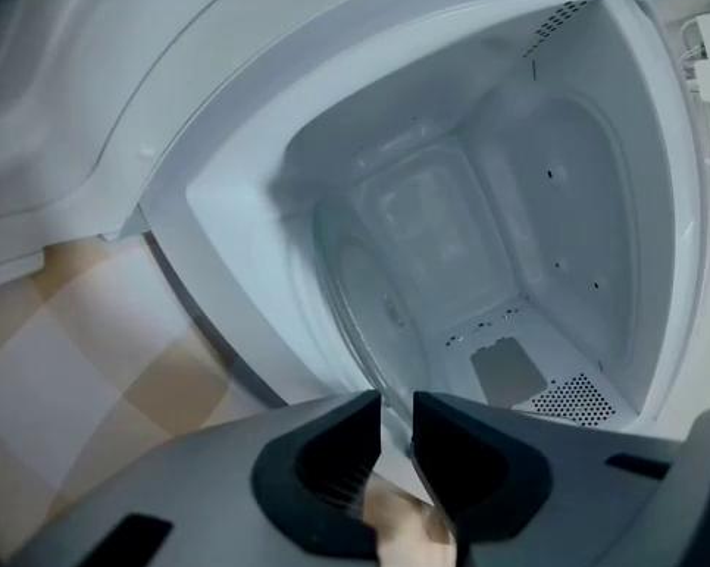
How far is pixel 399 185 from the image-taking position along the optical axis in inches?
11.91

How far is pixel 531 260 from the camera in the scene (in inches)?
9.51

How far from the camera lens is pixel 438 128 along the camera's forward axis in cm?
21.7

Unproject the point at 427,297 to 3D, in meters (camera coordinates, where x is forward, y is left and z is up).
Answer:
(0.350, -0.118, -0.023)

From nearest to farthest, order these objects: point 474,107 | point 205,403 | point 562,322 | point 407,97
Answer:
point 205,403 → point 407,97 → point 474,107 → point 562,322

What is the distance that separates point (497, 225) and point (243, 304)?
0.332m

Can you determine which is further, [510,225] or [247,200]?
[510,225]

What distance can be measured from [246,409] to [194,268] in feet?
0.215

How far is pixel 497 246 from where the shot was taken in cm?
29.4

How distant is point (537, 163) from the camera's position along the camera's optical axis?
14.6cm

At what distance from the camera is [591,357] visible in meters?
0.142

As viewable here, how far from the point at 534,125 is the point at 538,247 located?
0.529ft

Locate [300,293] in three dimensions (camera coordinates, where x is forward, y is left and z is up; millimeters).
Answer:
(115, 28, -5)

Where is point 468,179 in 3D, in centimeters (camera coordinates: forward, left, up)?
(27.2, -15.7, 15.1)

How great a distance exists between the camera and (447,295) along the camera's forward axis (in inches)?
13.47

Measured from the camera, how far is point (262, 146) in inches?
2.94

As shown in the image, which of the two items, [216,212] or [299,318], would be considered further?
[299,318]

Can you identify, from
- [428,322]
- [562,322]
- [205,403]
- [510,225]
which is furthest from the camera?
[428,322]

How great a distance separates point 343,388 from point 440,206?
28.8cm

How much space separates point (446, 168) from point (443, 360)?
0.285 meters

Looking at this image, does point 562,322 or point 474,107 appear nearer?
point 474,107

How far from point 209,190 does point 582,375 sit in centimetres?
31.9

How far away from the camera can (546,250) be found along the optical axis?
20.3 centimetres
